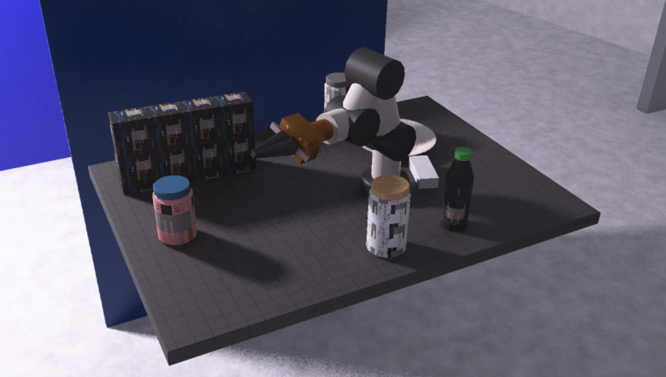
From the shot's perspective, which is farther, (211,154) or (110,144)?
(110,144)

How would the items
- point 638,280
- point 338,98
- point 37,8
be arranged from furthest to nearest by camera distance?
point 37,8, point 638,280, point 338,98

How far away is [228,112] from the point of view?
4.728 ft

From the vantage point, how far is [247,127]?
58.14 inches

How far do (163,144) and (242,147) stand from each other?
168 millimetres

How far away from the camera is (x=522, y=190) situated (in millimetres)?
1483

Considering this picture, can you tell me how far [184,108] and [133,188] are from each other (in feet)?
0.647

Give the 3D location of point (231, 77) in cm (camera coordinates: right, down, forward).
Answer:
(-27.3, -29.8, 187.5)

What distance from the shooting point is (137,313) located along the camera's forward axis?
6.924ft

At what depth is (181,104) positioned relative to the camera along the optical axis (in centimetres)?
143.2

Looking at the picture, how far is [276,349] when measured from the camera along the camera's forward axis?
2.020 m

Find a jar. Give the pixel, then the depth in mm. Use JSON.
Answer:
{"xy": [388, 216], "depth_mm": 1219}

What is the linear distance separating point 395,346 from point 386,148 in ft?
2.837

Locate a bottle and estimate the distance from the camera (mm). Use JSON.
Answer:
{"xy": [458, 192], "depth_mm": 1301}

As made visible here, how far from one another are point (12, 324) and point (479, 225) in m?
1.478

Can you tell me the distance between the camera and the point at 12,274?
7.510 ft

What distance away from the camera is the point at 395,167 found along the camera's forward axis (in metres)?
1.420

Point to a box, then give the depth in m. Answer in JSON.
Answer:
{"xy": [184, 140], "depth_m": 1.432}

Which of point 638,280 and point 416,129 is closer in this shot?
point 416,129

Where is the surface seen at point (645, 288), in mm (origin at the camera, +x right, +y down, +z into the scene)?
(1020, 327, 2284)

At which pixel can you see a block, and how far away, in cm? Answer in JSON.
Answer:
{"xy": [423, 172], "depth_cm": 149.2}
